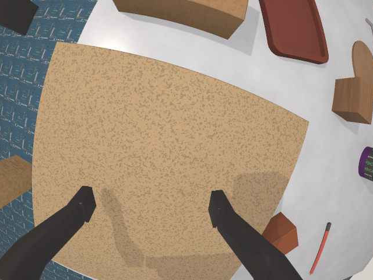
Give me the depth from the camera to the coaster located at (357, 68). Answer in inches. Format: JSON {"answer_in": 6.7}
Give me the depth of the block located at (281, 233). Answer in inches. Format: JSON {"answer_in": 6.3}
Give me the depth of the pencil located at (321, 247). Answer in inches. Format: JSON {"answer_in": 8.5}
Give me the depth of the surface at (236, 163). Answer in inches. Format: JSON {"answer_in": 4.9}
